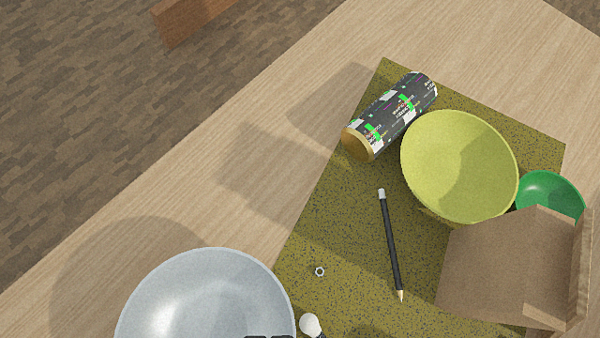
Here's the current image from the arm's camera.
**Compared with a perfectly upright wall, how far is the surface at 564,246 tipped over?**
90 degrees.

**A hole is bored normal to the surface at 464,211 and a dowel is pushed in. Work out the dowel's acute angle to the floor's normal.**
43 degrees.

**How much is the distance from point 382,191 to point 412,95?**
12.3 cm.

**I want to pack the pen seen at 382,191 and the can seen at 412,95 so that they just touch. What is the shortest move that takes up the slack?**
3.5 cm.

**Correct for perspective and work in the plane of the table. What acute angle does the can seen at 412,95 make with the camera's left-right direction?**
44 degrees.

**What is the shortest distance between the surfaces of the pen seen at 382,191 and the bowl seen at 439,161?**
2.8 cm.

